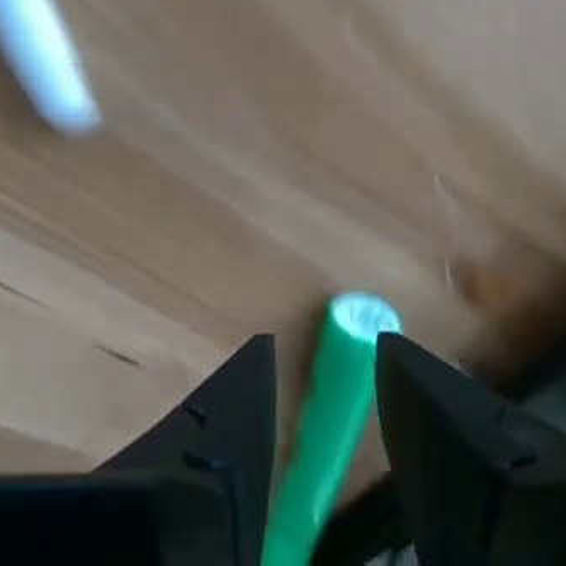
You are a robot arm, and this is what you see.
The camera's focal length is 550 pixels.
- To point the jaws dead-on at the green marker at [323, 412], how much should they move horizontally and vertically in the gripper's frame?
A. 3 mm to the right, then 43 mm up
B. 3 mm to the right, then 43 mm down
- B
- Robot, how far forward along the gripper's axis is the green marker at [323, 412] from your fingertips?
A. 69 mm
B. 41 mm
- B
